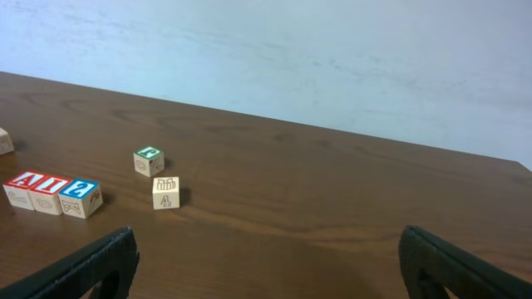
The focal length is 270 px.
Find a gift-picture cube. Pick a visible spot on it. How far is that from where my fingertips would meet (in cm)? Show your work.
Where the fingertips would meet: pixel (262, 247), depth ≈ 9.5 cm
Gift-picture cube: pixel (80, 195), depth ≈ 29.2 cm
Ahead = object depth − fingertip depth = 29.2 − 9.5 = 19.7 cm
Right of the fingertips ≈ -20.0 cm
Down from the fingertips ≈ 1.7 cm
Distance = √(ahead² + right² + down²) = √(19.7² + (-20.0)² + 1.7²) = 28.1 cm
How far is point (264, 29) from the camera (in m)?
0.565
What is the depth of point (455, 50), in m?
0.547
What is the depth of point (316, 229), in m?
0.340
